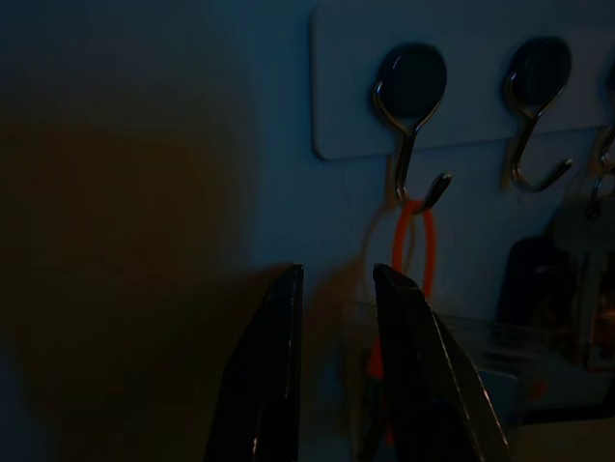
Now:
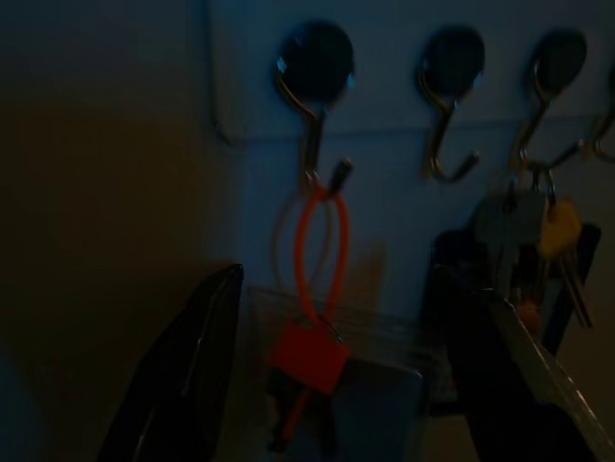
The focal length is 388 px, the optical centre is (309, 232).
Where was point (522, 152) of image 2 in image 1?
[604, 156]
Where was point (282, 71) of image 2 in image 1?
[383, 94]
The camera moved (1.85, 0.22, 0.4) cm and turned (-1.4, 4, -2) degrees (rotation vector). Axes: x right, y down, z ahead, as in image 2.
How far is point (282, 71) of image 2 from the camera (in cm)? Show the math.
Match in image 1: (383, 94)
Lens distortion: small
Corrected for the turn = (383, 94) rotated by (1.4, -4, 2) degrees = (361, 87)
Shift in x = 361 − 282 = 79 px
Pixels from centre = 361 − 309 = 52 px
Depth = (focal length × move right − pixels from centre × move ahead) / shift = (388 × 1.85 − 52 × 0.4) / 79 = (717.8 − 20.8) / 79 = 697 / 79 = 8.8 cm
